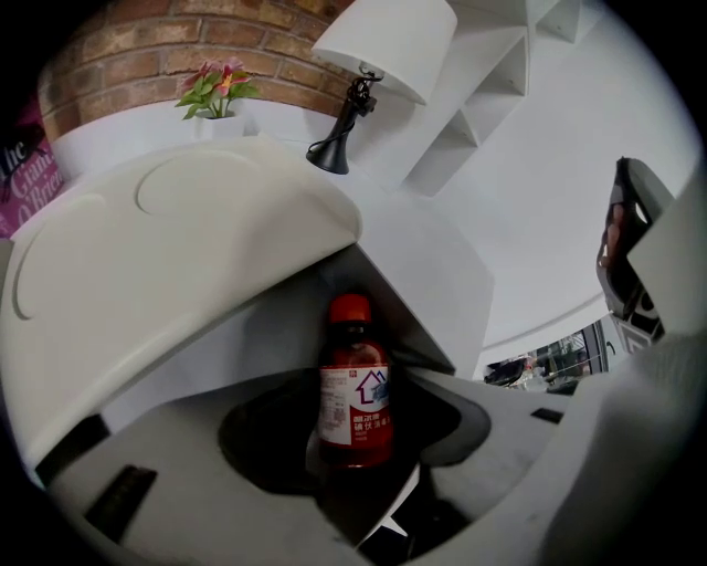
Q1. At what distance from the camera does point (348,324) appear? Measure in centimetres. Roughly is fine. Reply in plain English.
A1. That's 10 centimetres.

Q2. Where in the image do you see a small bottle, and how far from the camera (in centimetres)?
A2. (355,386), 8 centimetres

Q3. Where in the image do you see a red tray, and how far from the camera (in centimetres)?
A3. I'd need a view that shows the red tray, and this one doesn't.

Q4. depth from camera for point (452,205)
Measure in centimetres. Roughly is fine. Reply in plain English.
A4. Roughly 50 centimetres.

